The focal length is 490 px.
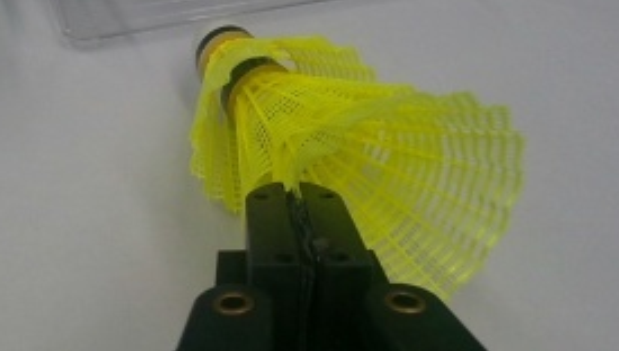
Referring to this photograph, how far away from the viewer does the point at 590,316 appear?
0.178m

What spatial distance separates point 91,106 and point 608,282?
0.205 m

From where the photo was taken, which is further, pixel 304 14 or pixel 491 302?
pixel 304 14

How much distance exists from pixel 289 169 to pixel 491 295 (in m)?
0.099

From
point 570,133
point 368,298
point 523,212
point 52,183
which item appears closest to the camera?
point 368,298

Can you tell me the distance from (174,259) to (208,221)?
0.061 ft

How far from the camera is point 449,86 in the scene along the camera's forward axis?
24.1 cm

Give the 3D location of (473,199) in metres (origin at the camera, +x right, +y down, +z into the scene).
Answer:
(0.048, 0.007, 0.152)

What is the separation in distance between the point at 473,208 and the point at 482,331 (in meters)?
0.043

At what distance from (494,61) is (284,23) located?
0.353 ft

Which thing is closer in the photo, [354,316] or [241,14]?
[354,316]

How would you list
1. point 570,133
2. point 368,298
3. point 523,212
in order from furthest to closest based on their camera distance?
point 570,133 > point 523,212 > point 368,298

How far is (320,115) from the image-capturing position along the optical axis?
112mm

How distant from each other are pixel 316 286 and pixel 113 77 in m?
0.156

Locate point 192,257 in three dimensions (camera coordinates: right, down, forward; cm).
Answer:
(-3.8, 2.7, 15.5)

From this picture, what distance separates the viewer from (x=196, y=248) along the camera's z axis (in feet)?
0.517

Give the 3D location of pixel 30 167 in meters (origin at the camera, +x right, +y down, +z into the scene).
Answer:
(-0.098, -0.003, 0.161)

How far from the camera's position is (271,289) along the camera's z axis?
0.254 ft

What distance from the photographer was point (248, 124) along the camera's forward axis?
143 mm

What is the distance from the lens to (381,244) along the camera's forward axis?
157 millimetres

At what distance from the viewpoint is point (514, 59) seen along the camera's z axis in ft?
0.876

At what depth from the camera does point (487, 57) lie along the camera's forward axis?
0.263 m

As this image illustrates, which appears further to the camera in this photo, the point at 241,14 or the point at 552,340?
the point at 241,14
